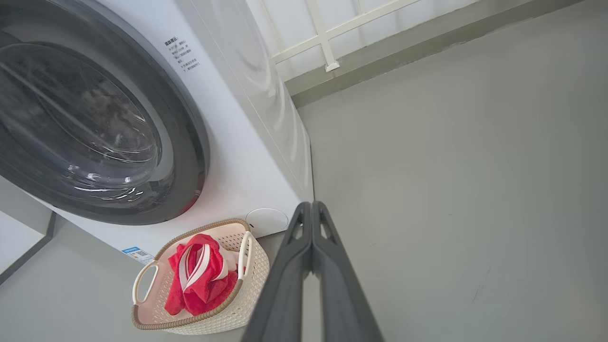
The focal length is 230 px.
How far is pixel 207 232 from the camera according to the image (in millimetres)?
587

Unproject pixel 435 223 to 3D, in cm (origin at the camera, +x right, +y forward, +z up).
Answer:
(27.7, 47.4, -10.9)

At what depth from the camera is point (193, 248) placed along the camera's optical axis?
1.691 ft

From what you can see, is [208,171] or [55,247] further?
[55,247]

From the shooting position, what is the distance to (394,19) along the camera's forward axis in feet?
3.689

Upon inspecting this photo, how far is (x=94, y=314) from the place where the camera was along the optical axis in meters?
0.709

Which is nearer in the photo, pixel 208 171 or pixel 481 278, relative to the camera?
pixel 481 278

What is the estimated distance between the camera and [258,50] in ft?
1.953

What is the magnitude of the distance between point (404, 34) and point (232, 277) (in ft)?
4.070

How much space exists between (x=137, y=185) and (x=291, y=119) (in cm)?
42.7

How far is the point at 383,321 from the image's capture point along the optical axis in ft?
1.287

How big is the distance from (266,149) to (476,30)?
3.526 feet

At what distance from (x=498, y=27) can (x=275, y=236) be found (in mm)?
1204

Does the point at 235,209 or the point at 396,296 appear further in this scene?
the point at 235,209

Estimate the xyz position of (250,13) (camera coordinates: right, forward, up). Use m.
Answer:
(-0.136, 0.626, 0.425)

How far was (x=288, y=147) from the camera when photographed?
23.05 inches

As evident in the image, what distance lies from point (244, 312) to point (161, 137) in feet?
1.167

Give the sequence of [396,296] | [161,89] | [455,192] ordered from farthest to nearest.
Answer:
[455,192] > [396,296] > [161,89]

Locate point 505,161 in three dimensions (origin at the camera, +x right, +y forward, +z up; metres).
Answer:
(0.452, 0.501, 0.020)

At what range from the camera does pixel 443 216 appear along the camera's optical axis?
1.565ft

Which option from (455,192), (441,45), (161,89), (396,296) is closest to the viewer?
(161,89)

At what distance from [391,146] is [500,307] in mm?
446

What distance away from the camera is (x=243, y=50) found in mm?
489
